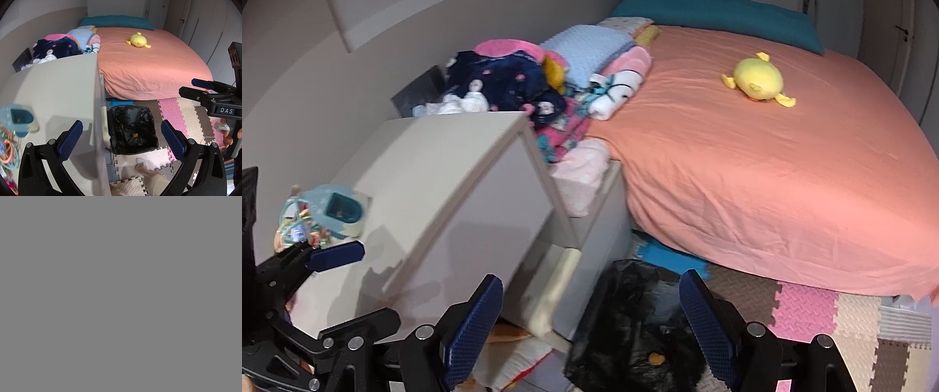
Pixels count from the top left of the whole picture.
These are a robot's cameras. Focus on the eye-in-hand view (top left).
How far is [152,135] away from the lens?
2.067ft

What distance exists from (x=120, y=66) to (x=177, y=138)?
2.177 ft

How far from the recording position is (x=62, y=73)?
0.681ft

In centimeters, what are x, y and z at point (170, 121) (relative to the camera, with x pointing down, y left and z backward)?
(24.9, -53.9, -91.2)

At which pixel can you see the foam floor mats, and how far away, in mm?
[184, 115], 950 mm

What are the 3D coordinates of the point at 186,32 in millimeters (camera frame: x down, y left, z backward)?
(-1494, -1490, -1393)

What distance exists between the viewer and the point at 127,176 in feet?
2.019

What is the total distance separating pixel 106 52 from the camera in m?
0.756

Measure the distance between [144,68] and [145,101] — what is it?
1.443 ft

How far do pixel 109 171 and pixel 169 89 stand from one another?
0.905m

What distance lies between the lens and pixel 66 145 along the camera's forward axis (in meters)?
0.067

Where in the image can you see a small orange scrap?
[135, 135]

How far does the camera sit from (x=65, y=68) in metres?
0.217

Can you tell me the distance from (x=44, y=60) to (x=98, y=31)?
122.9 centimetres

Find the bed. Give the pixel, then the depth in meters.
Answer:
(145, 64), 0.706 meters

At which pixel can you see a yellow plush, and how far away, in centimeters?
(138, 40), 80.5 centimeters

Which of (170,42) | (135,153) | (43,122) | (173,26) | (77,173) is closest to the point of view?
(77,173)

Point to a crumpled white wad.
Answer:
(222, 127)

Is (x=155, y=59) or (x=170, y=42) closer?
(x=155, y=59)

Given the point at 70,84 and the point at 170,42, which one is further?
the point at 170,42

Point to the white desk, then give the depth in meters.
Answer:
(59, 91), 0.179 meters

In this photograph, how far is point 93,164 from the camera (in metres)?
0.122

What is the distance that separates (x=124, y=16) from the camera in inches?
51.72
